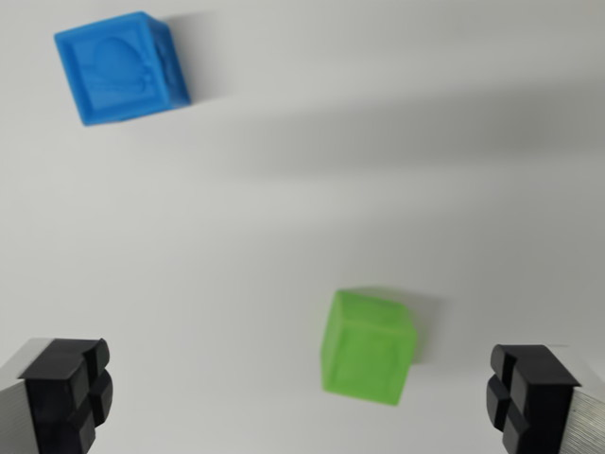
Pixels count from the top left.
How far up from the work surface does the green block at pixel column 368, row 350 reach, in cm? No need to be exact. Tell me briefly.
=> It's 5 centimeters tall.
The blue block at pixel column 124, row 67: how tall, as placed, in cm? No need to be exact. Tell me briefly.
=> It's 5 centimeters tall.
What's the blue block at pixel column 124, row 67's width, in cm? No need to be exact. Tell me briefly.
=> Close to 7 centimeters.
